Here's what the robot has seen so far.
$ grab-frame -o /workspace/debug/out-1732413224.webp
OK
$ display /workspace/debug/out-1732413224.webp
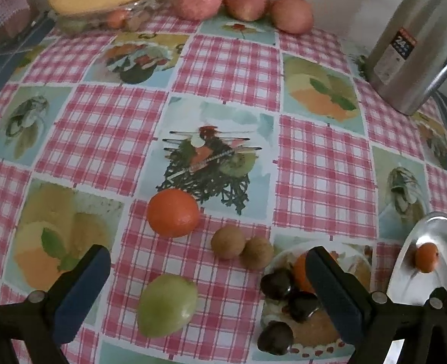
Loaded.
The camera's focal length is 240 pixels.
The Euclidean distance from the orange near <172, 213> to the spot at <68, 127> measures 163 millimeters.
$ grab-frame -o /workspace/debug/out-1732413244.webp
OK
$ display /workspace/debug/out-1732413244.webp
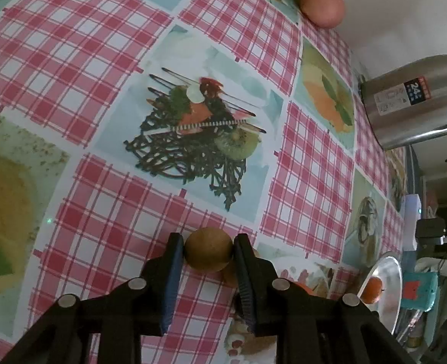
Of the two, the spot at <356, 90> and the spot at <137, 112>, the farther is the spot at <356, 90>.
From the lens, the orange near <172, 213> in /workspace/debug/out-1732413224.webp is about 159 millimeters away.
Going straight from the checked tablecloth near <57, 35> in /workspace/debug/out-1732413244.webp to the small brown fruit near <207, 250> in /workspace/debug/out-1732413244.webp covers 161 millimeters.
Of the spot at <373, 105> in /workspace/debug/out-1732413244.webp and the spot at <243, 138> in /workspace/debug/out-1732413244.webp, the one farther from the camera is the spot at <373, 105> in /workspace/debug/out-1732413244.webp.
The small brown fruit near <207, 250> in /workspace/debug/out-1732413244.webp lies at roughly 114 millimeters from the camera.
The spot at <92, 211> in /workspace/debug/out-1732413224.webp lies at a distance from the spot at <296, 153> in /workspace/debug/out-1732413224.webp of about 201 millimeters.
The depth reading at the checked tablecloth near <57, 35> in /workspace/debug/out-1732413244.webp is 100 millimeters.
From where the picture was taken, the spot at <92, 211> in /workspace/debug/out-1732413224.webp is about 183 millimeters away.
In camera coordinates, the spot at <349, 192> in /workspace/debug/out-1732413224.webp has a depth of 219 millimeters.
